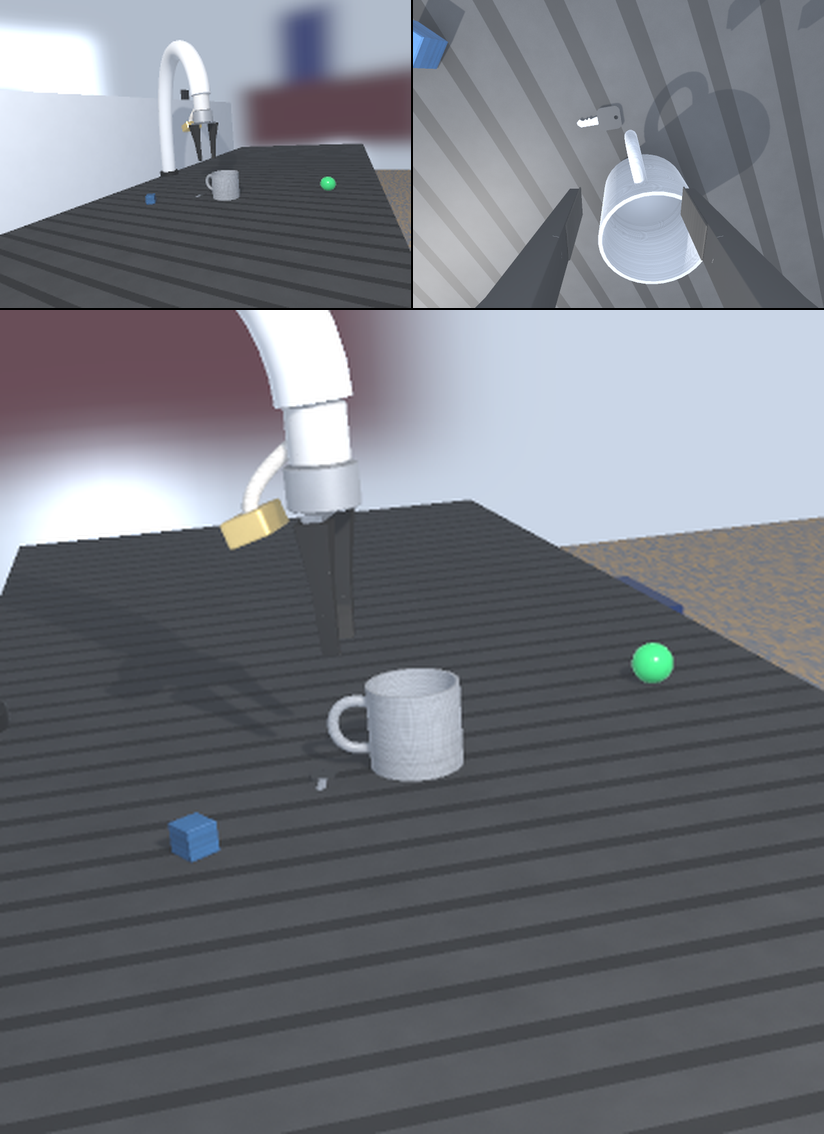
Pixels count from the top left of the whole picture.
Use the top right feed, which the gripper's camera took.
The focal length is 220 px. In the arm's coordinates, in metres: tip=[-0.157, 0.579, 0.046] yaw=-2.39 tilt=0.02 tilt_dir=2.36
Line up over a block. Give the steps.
Block: pixel (426, 47)
Spot straight below the gripper: (625, 138)
Error right in the image ≈ -0.159 m
Error up in the image ≈ 0.082 m
Image right, in the arm's axes = (cos(yaw), sin(yaw)) = (cos(-2.39), sin(-2.39)) = (-0.731, -0.683)
Image up, in the arm's axes = (-sin(yaw), cos(yaw)) = (0.683, -0.731)
Move = error right × image right + error up × image up = -0.159 × (-0.731, -0.683) + 0.082 × (0.683, -0.731) = (0.172, 0.049) m
Target = tip + move = (-0.157, 0.579) + (0.172, 0.049) = (0.015, 0.628) m
Distance to move = √(0.172² + 0.049²) = 0.179 m
Lined up before the move (within 0.02 m)? 0.179 ≥ 0.02, so no
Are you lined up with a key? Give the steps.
Key: pixel (604, 119)
Spot straight below the gripper: (625, 138)
Error right in the image ≈ -0.021 m
Error up in the image ≈ 0.021 m
Image right, in the arm's axes = (cos(yaw), sin(yaw)) = (cos(-2.39), sin(-2.39)) = (-0.731, -0.683)
Image up, in the arm's axes = (-sin(yaw), cos(yaw)) = (0.683, -0.731)
Move = error right × image right + error up × image up = -0.021 × (-0.731, -0.683) + 0.021 × (0.683, -0.731) = (0.030, -0.001) m
Target = tip + move = (-0.157, 0.579) + (0.030, -0.001) = (-0.127, 0.578) m
Distance to move = √(0.030² + (-0.001)²) = 0.030 m
Lined up (within 0.02 m)? 0.030 ≥ 0.02, so no
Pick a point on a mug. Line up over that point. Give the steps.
Mug: pixel (645, 222)
Spot straight below the gripper: (625, 138)
Error right in the image ≈ 0.023 m
Error up in the image ≈ -0.097 m
Image right, in the arm's axes = (cos(yaw), sin(yaw)) = (cos(-2.39), sin(-2.39)) = (-0.731, -0.683)
Image up, in the arm's axes = (-sin(yaw), cos(yaw)) = (0.683, -0.731)
Move = error right × image right + error up × image up = 0.023 × (-0.731, -0.683) + (-0.097) × (0.683, -0.731) = (-0.083, 0.055) m
Target = tip + move = (-0.157, 0.579) + (-0.083, 0.055) = (-0.240, 0.634) m
Distance to move = √((-0.083)² + 0.055²) = 0.100 m
Lined up before the move (within 0.02 m)? 0.100 ≥ 0.02, so no
